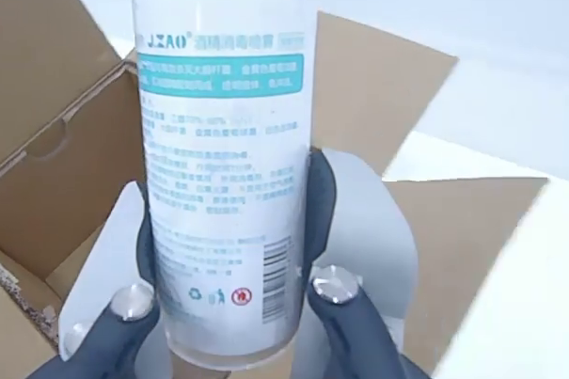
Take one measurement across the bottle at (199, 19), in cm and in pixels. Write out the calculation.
Physical size ≈ 3.7 cm
Opposite edges: (134, 19), (315, 19)
Size in pixels = 315 − 134 = 181 px
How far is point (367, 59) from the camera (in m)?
0.372
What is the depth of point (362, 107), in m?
0.353
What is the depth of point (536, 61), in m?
1.396
